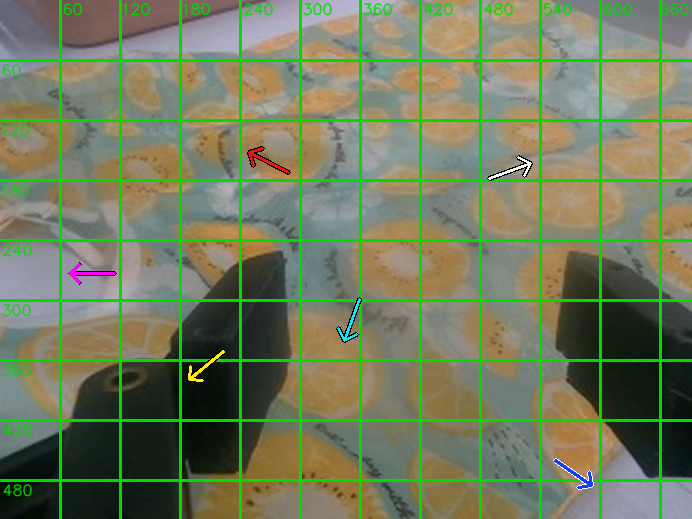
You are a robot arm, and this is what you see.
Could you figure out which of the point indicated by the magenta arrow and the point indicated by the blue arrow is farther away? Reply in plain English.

The more distant is the point indicated by the magenta arrow.

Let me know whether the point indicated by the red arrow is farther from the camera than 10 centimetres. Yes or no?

Yes.

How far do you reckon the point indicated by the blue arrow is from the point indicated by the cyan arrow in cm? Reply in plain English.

It's about 9.4 centimetres.

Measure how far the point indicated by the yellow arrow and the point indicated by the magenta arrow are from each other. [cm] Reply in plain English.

I'd say 17.8 centimetres.

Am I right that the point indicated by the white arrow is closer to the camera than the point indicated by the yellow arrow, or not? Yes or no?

No.

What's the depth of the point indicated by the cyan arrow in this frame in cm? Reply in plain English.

The camera is 17.1 centimetres from the point indicated by the cyan arrow.

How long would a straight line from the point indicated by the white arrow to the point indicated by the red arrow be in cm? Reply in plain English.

roughly 14.7 centimetres

